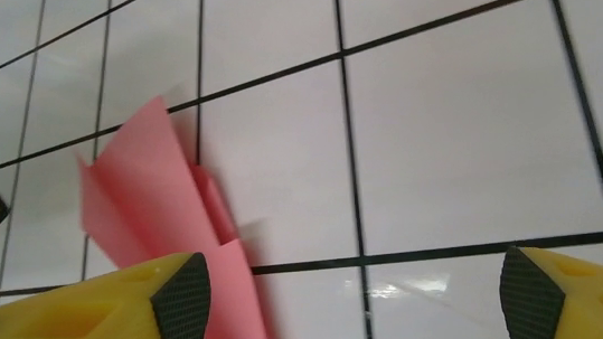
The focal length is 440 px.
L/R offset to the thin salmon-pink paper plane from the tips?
left 4.6 inches
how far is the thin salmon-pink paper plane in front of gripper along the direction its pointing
5.5 inches
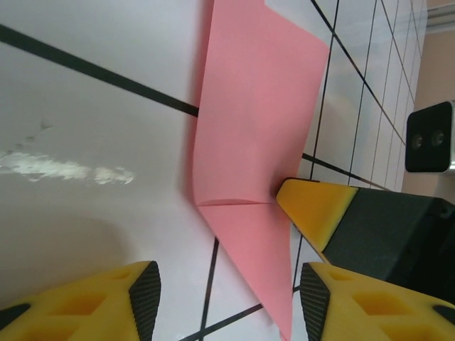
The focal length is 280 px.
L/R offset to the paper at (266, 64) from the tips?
right 0.7 inches
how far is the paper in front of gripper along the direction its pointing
3.5 inches
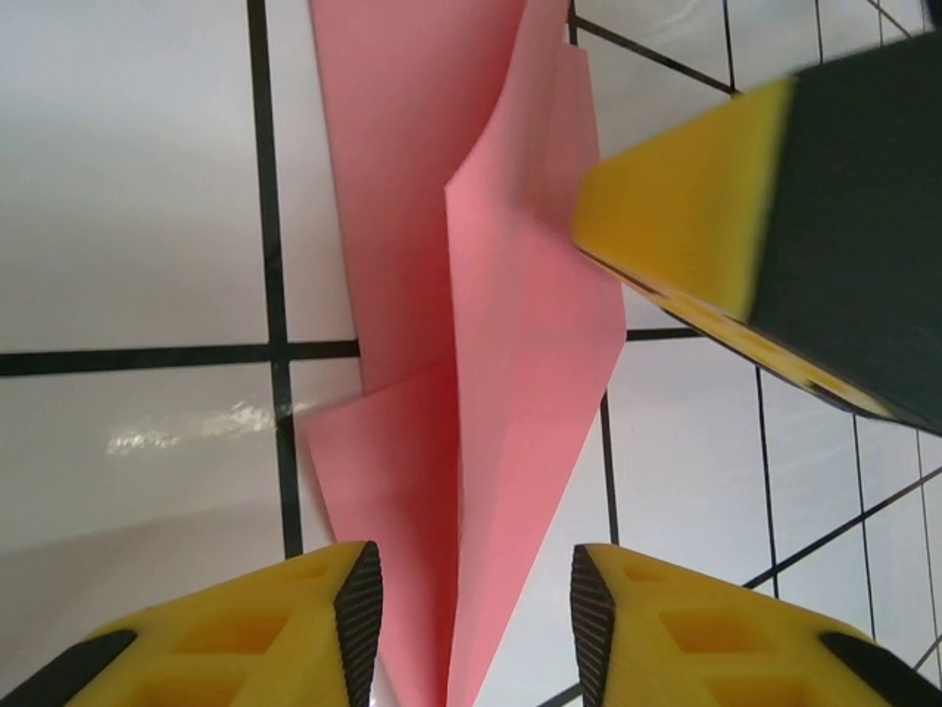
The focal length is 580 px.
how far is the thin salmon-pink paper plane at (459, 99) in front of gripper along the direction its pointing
3.8 inches
